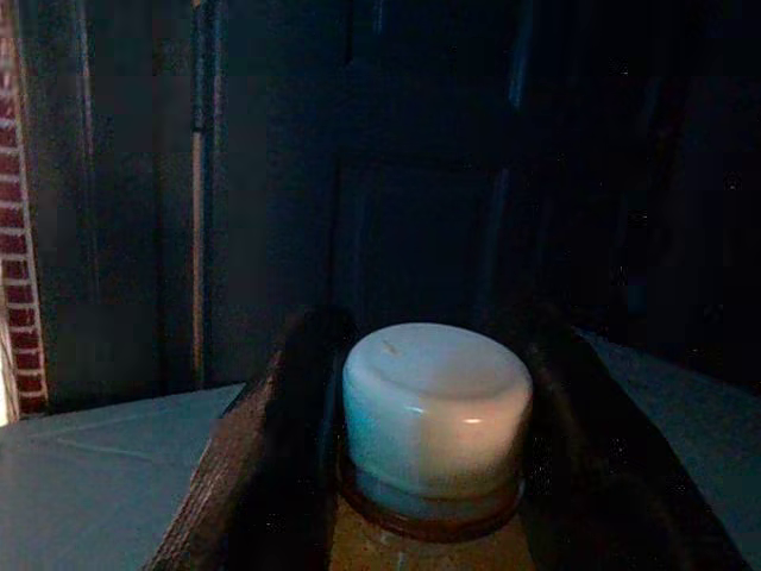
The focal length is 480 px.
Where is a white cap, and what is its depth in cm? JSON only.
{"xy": [435, 405], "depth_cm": 6.4}
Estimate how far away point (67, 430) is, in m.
0.355
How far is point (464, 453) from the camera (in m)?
0.064
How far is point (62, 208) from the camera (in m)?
0.329
